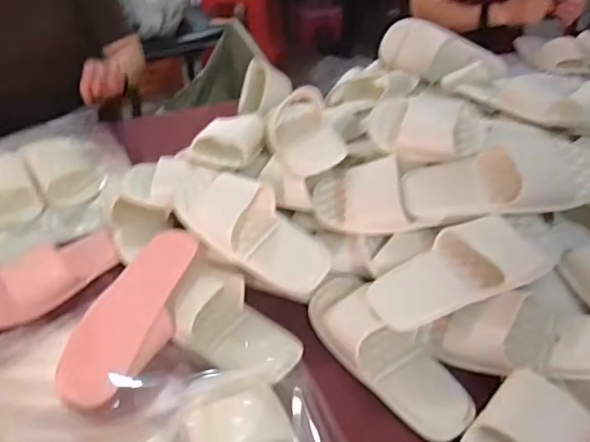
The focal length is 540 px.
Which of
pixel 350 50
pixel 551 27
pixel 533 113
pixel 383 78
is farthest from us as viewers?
pixel 350 50

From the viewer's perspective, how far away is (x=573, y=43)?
3.717ft

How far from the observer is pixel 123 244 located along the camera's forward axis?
28.94 inches

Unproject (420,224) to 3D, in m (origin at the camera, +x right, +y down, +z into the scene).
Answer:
(0.158, 0.005, 0.675)

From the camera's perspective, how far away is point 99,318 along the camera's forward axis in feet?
2.030

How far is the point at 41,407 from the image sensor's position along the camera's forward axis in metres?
0.554

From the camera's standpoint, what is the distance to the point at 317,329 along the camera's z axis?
0.633 metres

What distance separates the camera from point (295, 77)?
2.462 m

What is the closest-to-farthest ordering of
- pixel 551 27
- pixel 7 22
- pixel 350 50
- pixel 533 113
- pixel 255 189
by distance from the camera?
1. pixel 255 189
2. pixel 533 113
3. pixel 7 22
4. pixel 551 27
5. pixel 350 50

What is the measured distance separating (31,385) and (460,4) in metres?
1.195

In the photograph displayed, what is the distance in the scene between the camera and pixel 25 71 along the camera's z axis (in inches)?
43.30

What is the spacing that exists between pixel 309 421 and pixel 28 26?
975 mm

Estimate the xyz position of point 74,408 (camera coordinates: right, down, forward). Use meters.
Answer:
(-0.225, 0.192, 0.549)

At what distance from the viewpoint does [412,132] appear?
2.246ft

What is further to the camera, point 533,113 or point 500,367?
point 533,113

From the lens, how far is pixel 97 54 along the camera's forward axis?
1.171 metres

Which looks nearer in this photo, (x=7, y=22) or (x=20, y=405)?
(x=20, y=405)

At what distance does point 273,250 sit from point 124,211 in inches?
9.46

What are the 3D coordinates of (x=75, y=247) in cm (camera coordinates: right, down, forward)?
(-30.7, 3.7, 75.1)

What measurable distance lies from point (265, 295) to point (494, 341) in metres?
0.275

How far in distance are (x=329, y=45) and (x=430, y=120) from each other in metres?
2.177

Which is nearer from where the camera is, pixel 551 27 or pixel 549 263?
pixel 549 263

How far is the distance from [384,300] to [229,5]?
6.434 ft
